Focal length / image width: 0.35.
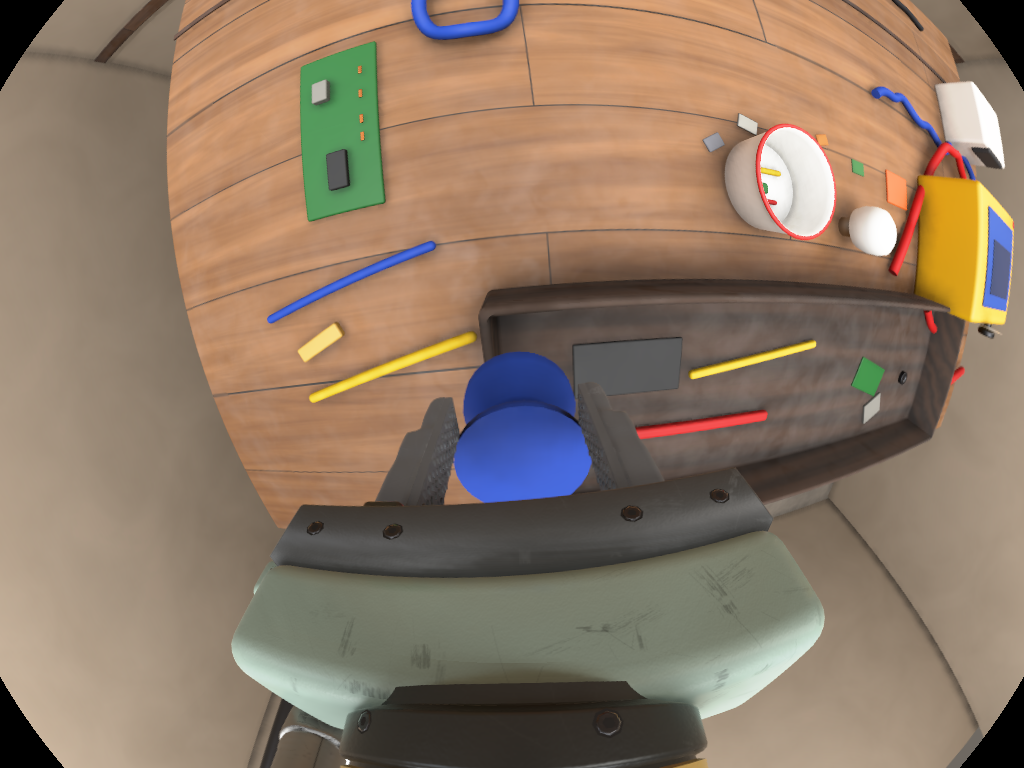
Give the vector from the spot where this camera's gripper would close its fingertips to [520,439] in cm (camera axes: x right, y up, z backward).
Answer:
(0.2, -1.4, 0.0)

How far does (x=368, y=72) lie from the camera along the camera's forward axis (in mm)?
235

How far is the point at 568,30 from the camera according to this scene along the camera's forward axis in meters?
0.223

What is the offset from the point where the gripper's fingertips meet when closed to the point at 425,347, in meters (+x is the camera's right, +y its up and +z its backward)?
(-0.091, 0.049, -0.192)

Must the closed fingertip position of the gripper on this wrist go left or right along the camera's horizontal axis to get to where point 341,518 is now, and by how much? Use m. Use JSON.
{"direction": "left", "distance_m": 0.042}

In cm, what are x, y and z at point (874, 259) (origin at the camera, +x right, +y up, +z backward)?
(52.6, 18.1, -29.9)

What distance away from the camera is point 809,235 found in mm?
238

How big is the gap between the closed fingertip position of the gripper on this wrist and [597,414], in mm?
44

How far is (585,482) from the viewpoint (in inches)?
16.58

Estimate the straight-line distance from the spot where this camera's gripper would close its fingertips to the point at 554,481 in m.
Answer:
0.045

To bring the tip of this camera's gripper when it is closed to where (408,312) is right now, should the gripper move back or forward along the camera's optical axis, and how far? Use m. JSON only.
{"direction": "forward", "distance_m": 0.183}

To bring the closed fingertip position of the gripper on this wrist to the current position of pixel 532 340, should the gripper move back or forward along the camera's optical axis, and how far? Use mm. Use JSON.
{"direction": "forward", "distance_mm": 184}

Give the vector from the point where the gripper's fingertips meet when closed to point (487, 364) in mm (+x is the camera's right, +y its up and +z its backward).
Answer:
(-16, 23, -41)

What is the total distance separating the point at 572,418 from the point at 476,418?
0.143 feet

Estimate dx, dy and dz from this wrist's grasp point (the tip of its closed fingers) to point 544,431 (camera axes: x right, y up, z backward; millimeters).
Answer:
(13, -10, 2)

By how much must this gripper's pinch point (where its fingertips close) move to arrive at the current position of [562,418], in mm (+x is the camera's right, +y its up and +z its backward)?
(20, -4, 6)

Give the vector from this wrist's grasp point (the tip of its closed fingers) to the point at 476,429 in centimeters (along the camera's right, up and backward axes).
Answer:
(-1.8, -0.9, 0.4)

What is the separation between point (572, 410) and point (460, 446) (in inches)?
3.00

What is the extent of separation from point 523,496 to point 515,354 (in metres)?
0.080

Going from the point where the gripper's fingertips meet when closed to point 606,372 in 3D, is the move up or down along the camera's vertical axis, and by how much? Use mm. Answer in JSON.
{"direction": "up", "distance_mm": 23}
